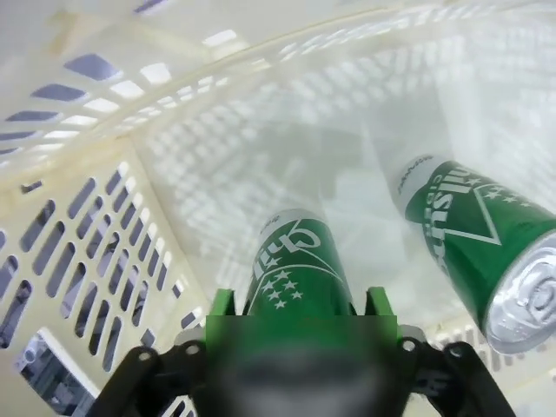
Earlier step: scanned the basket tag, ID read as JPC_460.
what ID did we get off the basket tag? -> The basket tag ID was JPC_460.
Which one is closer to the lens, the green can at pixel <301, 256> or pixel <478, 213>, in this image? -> Pixel <478, 213>
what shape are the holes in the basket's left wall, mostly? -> elongated rounded slots
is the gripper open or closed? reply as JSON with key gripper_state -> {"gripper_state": "open"}
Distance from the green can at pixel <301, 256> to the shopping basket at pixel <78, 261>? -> Approx. 10.9 centimetres
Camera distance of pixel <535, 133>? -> Approx. 17.3 centimetres
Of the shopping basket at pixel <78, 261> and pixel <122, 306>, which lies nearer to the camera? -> The shopping basket at pixel <78, 261>
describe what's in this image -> A wrist-camera view of a gripper with bright green fingertips at a green can inside a white slotted plastic basket, with another green can lying to the right.
